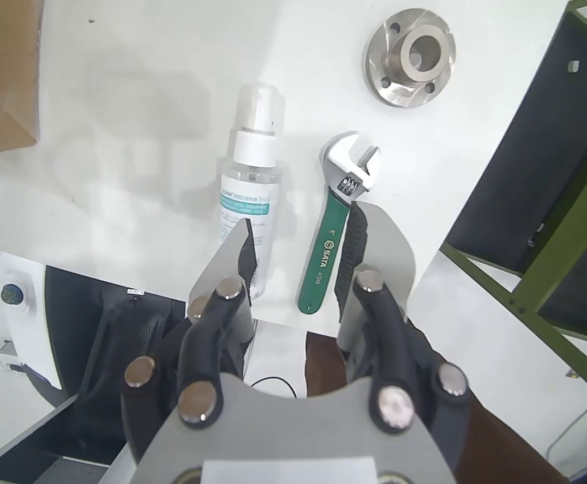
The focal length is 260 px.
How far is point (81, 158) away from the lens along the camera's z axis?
0.19 meters

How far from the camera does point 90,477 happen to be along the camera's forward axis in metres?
0.55

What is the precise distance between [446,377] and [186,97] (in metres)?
0.20

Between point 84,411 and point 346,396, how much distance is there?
0.80 meters

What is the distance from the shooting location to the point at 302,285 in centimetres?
22.8

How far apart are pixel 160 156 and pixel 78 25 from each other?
95 mm

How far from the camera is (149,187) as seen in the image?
196 mm

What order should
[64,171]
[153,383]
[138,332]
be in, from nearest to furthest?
1. [153,383]
2. [64,171]
3. [138,332]

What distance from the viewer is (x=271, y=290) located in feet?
0.77

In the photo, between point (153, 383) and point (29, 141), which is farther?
point (29, 141)

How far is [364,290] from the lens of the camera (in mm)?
82

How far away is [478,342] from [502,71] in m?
1.30

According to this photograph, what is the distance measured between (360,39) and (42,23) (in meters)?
0.21

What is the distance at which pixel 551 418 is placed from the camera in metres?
1.37

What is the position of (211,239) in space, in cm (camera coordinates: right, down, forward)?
(-6.7, -0.2, 21.5)

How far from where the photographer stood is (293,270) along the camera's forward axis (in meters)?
0.23

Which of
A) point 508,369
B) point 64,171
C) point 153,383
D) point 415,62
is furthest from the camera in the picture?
point 508,369

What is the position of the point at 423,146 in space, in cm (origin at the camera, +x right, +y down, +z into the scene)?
(9.4, -6.9, 18.1)

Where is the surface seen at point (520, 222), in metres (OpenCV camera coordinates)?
(0.685, -0.055, 0.729)

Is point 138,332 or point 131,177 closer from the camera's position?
point 131,177

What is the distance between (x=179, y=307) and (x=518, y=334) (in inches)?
55.28

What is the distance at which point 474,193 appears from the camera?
2.276ft

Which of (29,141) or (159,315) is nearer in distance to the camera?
(29,141)
